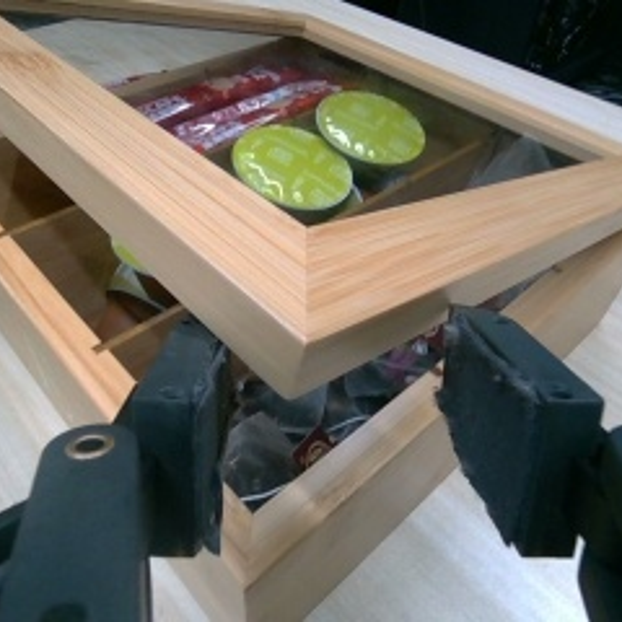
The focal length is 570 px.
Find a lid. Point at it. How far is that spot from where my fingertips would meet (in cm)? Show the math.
Where the fingertips would meet: at (333, 343), depth ≈ 11.2 cm
Lid: at (369, 125), depth ≈ 26.6 cm
Ahead = object depth - fingertip depth = 26.6 - 11.2 = 15.4 cm
Right of the fingertips ≈ 2.9 cm
Down from the fingertips ≈ -9.4 cm
Distance = √(ahead² + right² + down²) = √(15.4² + 2.9² + (-9.4)²) = 18.3 cm
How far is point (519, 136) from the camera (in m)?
0.250
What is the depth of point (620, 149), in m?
0.240
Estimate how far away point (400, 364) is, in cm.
18.9
